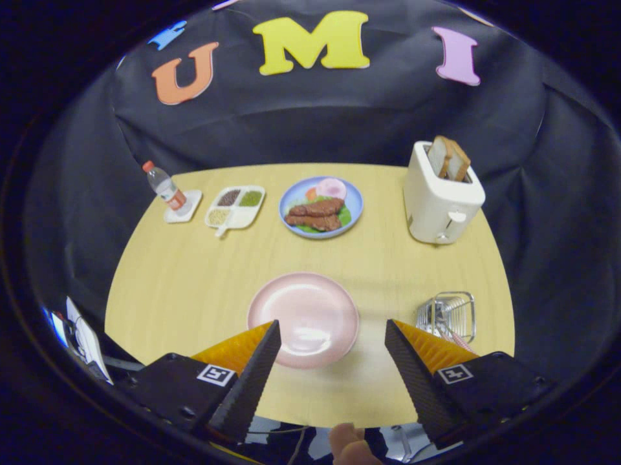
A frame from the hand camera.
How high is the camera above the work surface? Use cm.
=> 39.0
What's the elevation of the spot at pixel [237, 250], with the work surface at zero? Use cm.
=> 0.0
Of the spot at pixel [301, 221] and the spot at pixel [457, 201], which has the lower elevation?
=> spot at pixel [301, 221]
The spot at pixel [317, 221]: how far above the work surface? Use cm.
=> 3.4
